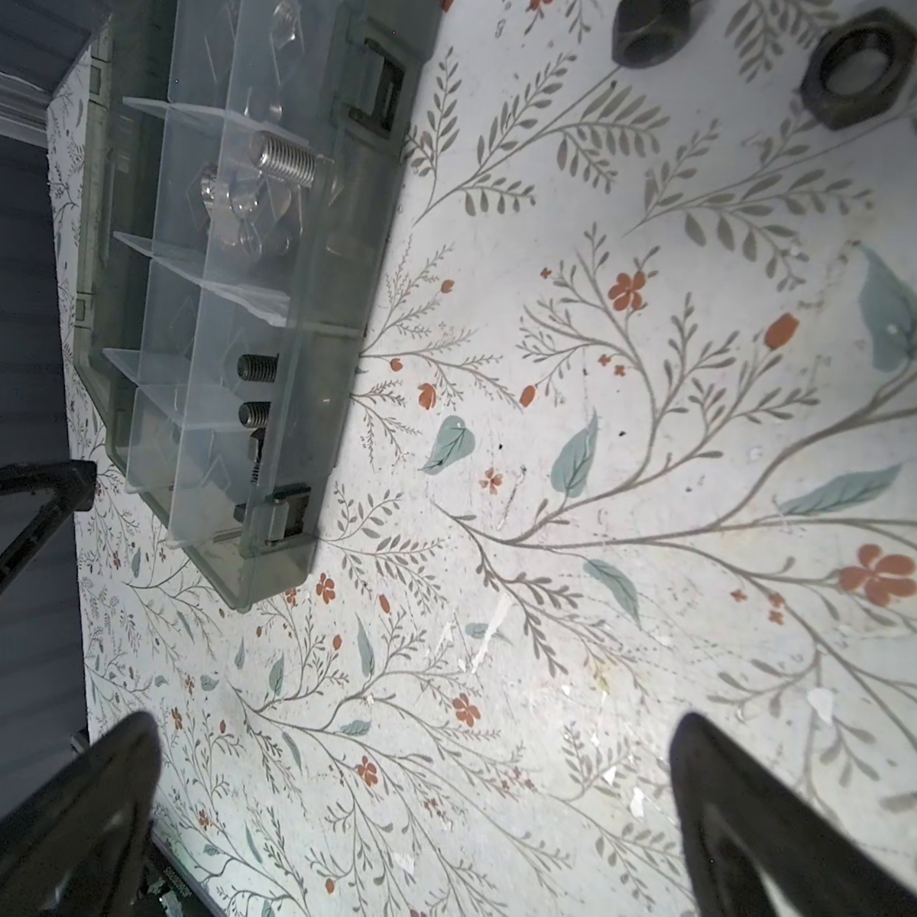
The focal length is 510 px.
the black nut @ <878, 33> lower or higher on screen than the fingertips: higher
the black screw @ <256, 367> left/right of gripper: left
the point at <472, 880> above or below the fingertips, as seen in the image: below
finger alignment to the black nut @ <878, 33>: 12 cm right / 12 cm up
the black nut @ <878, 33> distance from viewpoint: 13 cm
